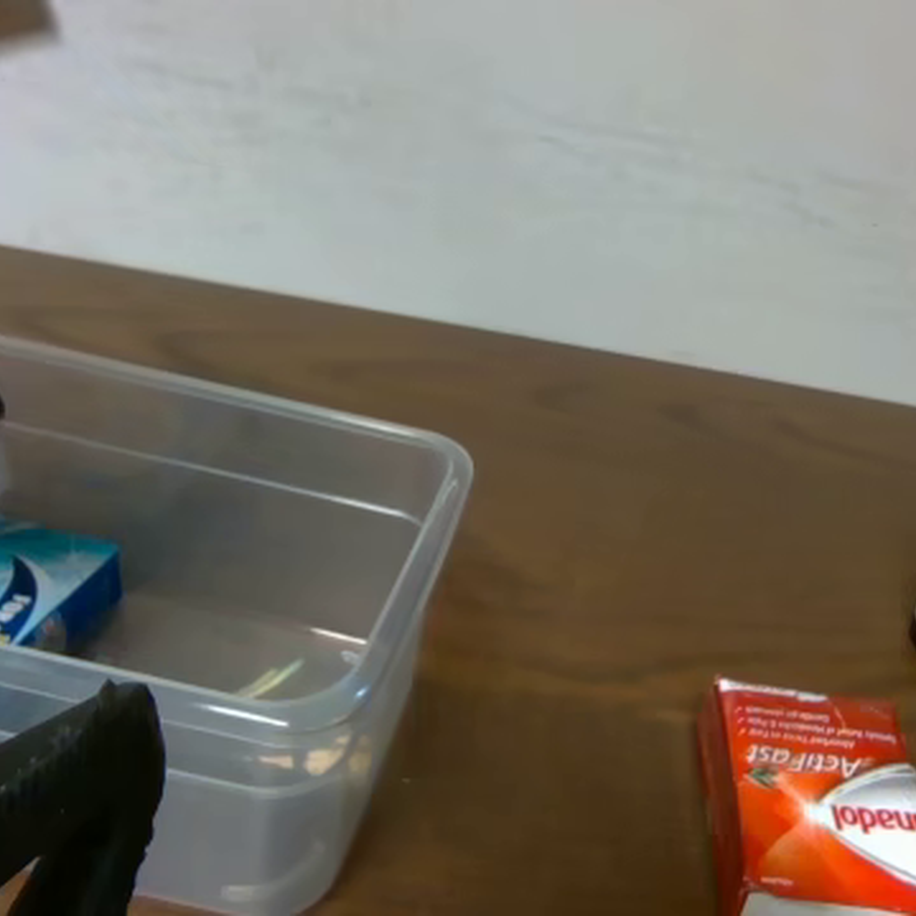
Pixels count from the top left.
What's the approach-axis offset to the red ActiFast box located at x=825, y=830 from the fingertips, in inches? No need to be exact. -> Roughly 4 in ahead of the tips.
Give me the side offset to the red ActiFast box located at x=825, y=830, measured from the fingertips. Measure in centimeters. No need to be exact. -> From here, 8 cm right.
